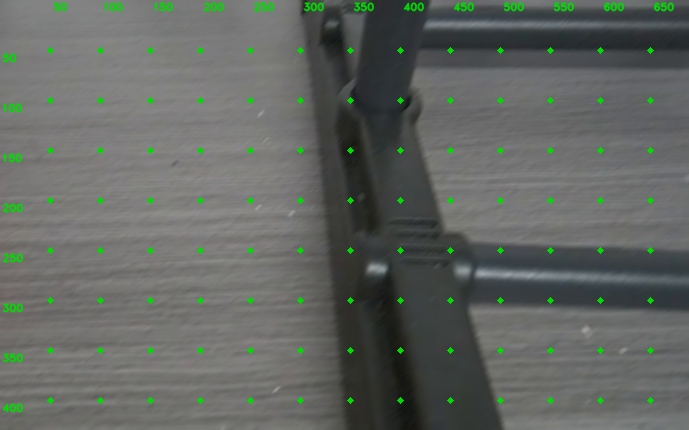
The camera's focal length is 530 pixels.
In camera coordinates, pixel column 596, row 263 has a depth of 18.9 cm.
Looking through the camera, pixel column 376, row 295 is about 16.6 cm away.
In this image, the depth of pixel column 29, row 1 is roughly 34.2 cm.
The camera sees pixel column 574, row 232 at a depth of 24.6 cm.
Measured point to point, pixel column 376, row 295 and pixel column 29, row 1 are 32.6 cm apart.
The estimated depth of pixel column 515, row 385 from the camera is 18.7 cm.
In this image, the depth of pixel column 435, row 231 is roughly 17.5 cm.
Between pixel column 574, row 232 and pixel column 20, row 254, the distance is 22.8 cm.
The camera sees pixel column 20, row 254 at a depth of 19.1 cm.
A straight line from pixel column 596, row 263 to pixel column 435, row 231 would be 5.3 cm long.
